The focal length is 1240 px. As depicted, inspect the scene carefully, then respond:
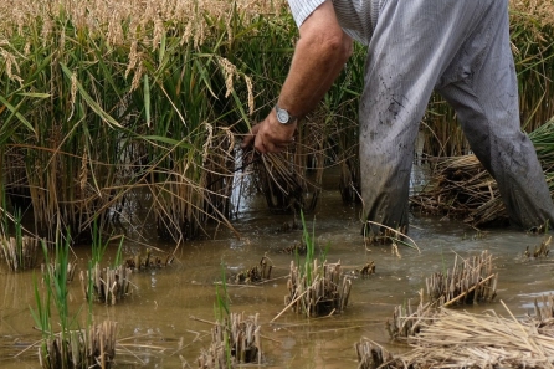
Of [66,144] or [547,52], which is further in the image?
[547,52]

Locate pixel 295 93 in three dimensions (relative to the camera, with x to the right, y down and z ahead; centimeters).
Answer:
(8, -38, 526)

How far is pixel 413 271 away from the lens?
5.40 metres

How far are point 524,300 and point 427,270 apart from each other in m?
0.57

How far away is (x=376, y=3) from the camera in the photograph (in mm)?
5406

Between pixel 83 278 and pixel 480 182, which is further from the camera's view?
pixel 480 182

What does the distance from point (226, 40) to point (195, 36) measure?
0.31 m

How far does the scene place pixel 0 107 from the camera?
5.51m

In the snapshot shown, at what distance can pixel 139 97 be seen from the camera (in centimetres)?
576

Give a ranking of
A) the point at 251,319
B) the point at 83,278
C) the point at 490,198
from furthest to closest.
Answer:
1. the point at 490,198
2. the point at 83,278
3. the point at 251,319

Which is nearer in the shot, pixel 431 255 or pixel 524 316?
pixel 524 316

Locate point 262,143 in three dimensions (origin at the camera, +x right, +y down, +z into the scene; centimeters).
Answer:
(-6, -18, 555)

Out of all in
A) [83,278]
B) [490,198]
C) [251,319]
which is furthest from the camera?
[490,198]

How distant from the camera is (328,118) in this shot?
6331mm

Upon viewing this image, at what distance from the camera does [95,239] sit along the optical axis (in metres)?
5.47

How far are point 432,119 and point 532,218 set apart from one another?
4.31 ft

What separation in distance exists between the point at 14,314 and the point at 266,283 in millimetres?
1061

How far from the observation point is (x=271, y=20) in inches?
244

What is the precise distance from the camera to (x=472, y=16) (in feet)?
17.7

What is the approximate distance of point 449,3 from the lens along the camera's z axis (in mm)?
5301

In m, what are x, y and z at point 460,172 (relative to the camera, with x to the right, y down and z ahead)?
(0.92, -0.06, 6.32)

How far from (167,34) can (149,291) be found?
130cm

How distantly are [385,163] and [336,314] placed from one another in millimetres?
950
